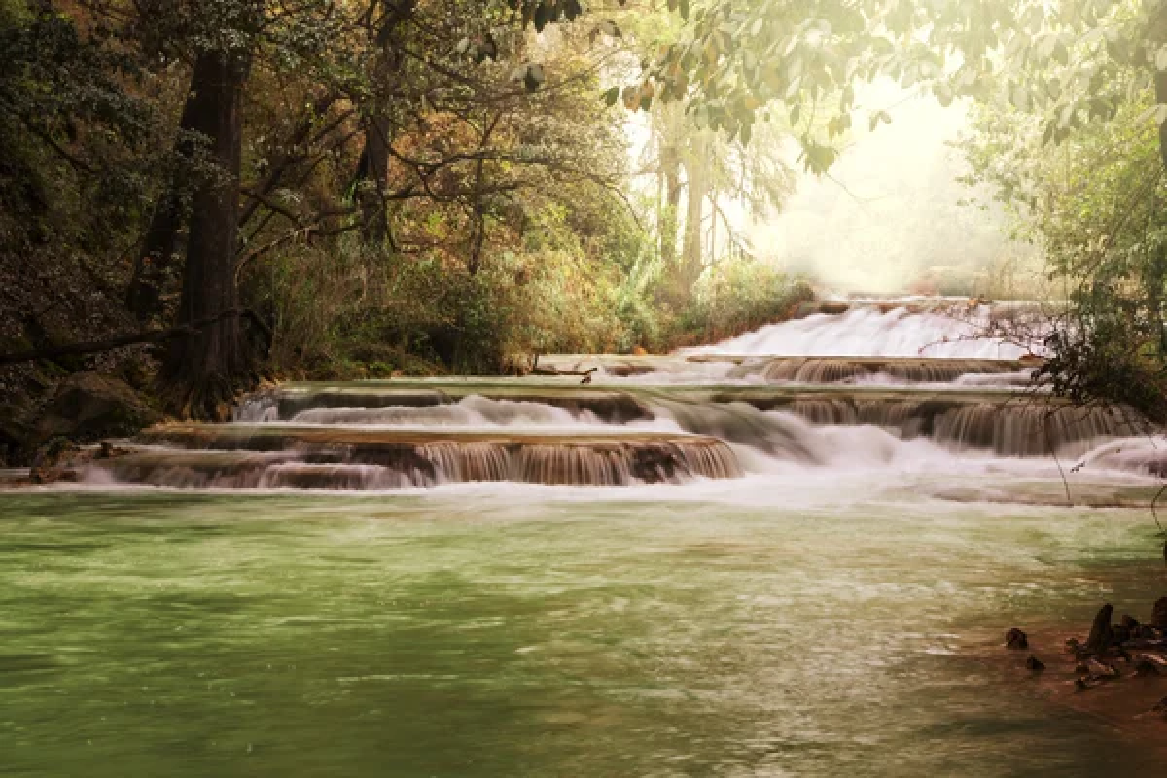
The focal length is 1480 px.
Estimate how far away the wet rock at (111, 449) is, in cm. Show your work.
Endpoints: (96, 451), (131, 451)
True size ≈ 31.8 cm
Size in the image = 131 - 96 = 35 px
Depth = focal length · true size / size in the image = 1480 · 31.8 / 35 = 1344.7 cm
